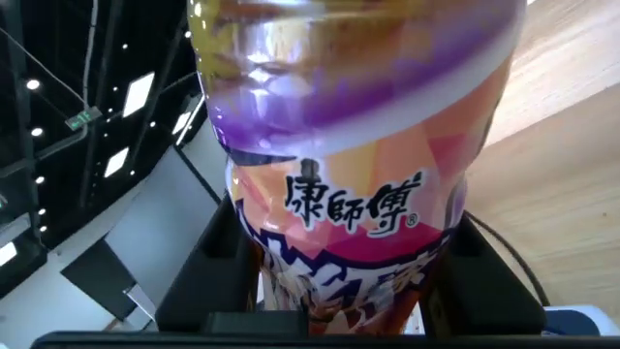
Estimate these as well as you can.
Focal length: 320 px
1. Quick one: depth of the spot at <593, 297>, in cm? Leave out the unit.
21.4
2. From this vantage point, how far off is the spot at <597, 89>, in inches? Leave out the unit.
13.6
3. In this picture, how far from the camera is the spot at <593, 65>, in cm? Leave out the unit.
33.4
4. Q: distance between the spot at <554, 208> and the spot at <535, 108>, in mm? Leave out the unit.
156
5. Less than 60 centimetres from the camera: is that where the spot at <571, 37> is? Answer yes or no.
yes
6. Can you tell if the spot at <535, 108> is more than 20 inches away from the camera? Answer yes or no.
no
